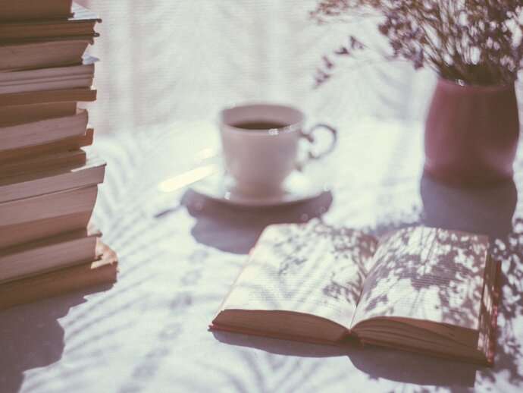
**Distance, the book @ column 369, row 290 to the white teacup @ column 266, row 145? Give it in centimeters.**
Just about 23.9 cm.

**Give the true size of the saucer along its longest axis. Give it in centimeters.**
I'd guess 14.5 cm.

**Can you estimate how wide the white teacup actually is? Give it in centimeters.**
Probably around 9.5 cm.

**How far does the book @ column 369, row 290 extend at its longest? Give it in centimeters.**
22.7 cm or so.

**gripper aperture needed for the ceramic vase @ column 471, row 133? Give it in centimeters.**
That'd be about 10.4 cm.

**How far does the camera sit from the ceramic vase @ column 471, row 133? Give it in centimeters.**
Around 102.6 cm.

